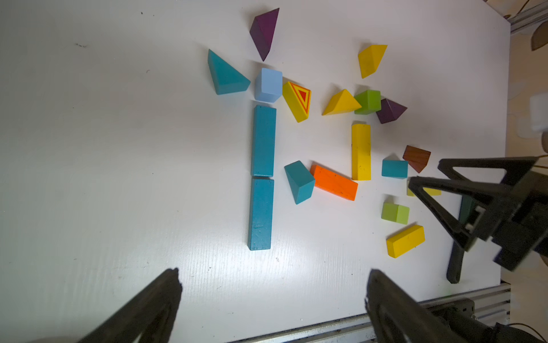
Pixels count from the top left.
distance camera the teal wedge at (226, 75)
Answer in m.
0.227 m.
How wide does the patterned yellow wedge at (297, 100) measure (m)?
0.036 m.
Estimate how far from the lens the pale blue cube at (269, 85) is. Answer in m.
0.247 m.
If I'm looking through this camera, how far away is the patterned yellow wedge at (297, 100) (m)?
0.266 m.
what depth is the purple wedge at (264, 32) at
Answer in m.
0.246 m.
